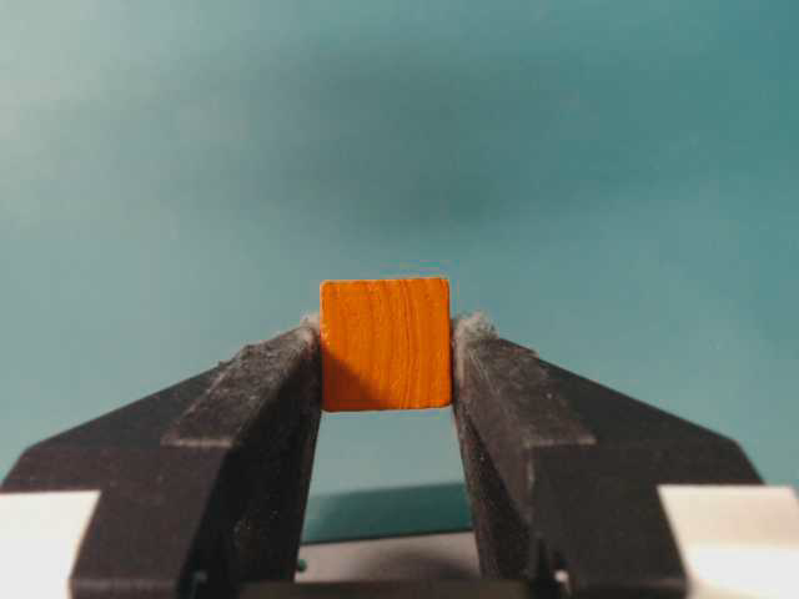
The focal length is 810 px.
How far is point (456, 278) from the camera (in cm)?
31.4
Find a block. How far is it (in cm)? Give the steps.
Position in the image: (385, 346)
Edges: (383, 280), (388, 410)
Size in the image = √((388 − 383)² + (410 − 280)²) = 130 px
Actual size ≈ 2.4 cm
Depth = focal length × actual size ÷ size in the image = 810 × 2.4 ÷ 130 = 15.0 cm
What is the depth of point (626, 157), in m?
0.317
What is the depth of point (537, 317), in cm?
31.1
